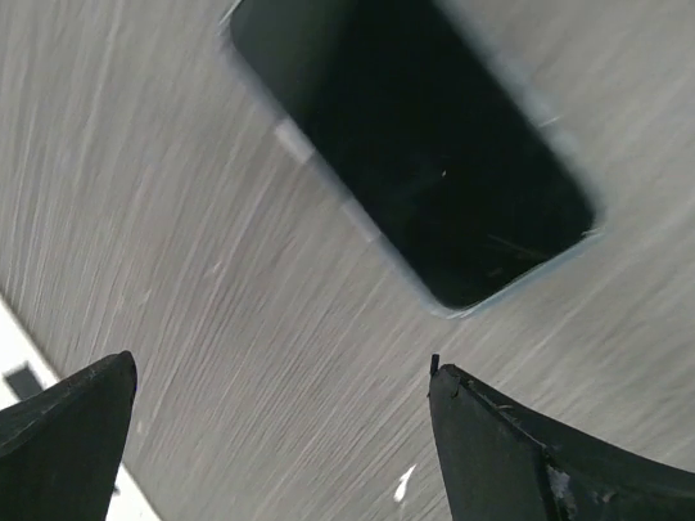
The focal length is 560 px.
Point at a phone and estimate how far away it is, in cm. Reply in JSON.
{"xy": [368, 70], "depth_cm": 19.9}
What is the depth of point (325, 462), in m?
0.300
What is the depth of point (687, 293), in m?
0.200
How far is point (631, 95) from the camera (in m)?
0.182
